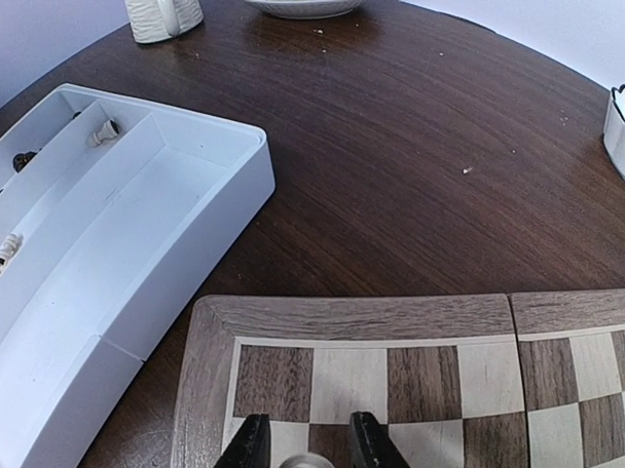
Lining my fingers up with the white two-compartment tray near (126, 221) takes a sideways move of 5 inches to the left.
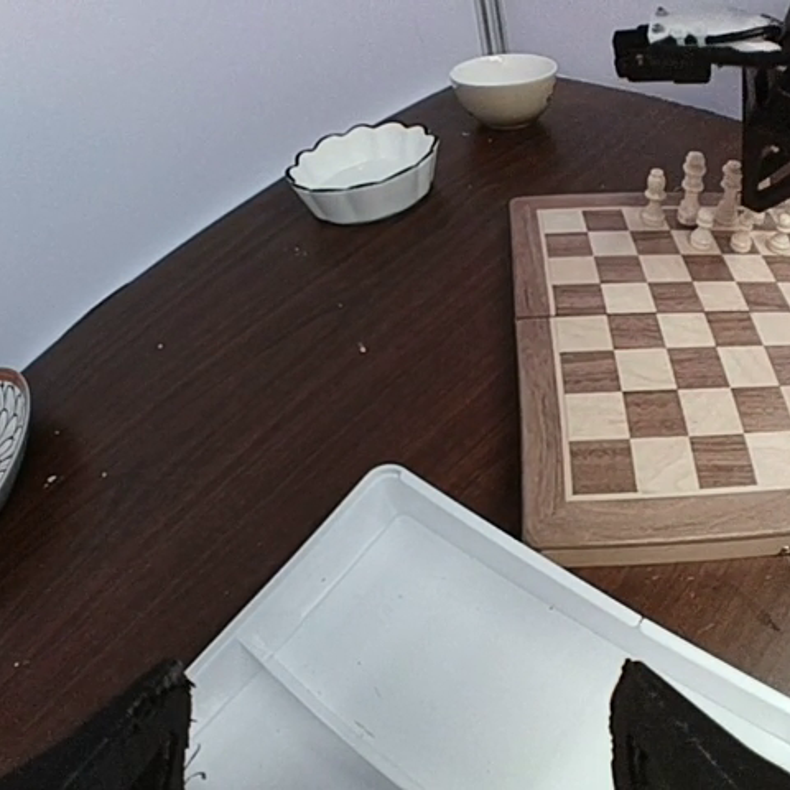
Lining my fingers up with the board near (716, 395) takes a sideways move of 6 inches to the right.
